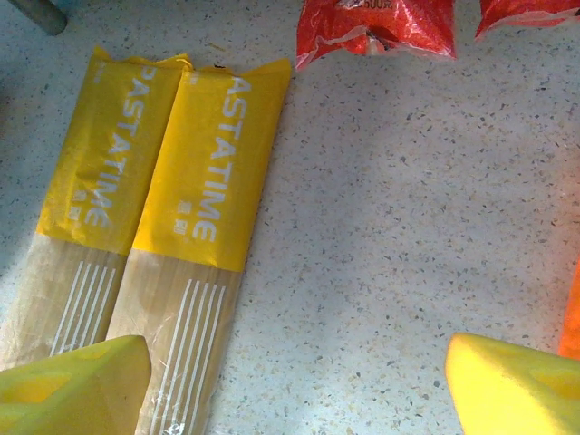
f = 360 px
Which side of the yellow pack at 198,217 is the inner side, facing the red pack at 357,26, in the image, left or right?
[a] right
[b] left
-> a
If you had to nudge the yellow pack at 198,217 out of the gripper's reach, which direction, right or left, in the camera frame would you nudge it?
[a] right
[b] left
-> b
